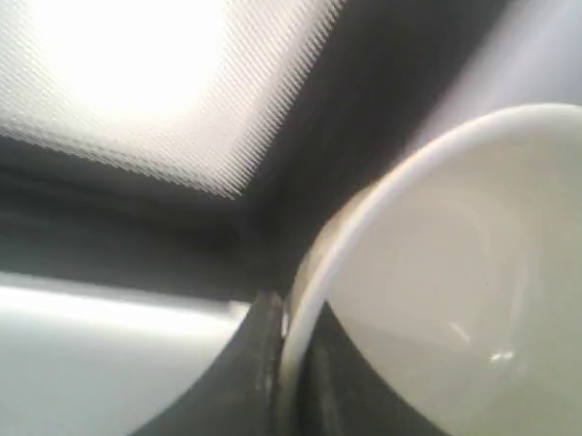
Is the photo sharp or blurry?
Blurry
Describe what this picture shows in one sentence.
A blurry, tilted close-up of a round, pale cream object like a bowl or cup at the right, with dark bands and a bright, finely textured white panel behind it.
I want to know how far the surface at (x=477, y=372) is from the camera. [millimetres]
166 mm.
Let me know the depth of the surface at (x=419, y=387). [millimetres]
159 mm.
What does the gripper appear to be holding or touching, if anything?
Apparently a round, pale cream bowl or cup
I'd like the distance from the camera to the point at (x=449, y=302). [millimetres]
159 mm.
